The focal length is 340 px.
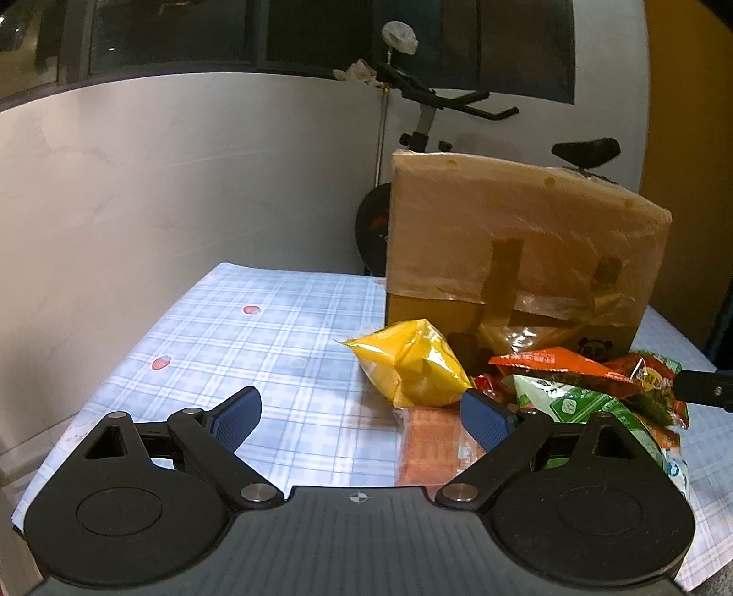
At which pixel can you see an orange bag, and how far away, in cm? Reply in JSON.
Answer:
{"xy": [555, 367], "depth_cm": 23.0}

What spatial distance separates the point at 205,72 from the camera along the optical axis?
0.915 meters

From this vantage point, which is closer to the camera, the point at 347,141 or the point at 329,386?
the point at 329,386

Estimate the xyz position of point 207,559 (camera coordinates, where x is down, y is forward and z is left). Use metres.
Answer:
(0.040, 0.039, 0.024)

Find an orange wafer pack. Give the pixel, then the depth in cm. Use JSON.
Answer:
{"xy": [431, 445], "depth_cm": 22.9}

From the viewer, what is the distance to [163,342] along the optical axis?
0.400 metres

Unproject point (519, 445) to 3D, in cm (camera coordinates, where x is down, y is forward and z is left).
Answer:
(3.4, 7.5, -4.0)

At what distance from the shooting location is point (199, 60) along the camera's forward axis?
90.1 cm

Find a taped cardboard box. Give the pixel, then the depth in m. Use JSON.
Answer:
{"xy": [518, 248], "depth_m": 0.286}

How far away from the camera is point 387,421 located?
0.305 metres

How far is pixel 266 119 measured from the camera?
3.570 feet

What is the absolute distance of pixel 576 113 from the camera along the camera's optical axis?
976 mm

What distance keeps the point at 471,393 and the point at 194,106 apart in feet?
3.790

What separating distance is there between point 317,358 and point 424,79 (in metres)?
1.677

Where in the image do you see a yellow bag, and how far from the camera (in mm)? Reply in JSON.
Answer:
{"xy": [412, 367], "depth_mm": 270}

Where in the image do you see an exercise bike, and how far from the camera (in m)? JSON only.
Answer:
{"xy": [425, 121], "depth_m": 1.153}

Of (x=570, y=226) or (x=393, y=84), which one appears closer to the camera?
(x=570, y=226)

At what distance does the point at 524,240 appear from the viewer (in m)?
0.281

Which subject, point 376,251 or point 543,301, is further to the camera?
point 376,251

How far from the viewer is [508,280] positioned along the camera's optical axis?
0.990 feet

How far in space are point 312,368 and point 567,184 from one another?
0.318 meters

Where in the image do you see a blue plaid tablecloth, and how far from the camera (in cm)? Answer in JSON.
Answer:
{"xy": [257, 339], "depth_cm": 41.7}

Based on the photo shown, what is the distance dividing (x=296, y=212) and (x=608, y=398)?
1.322 meters
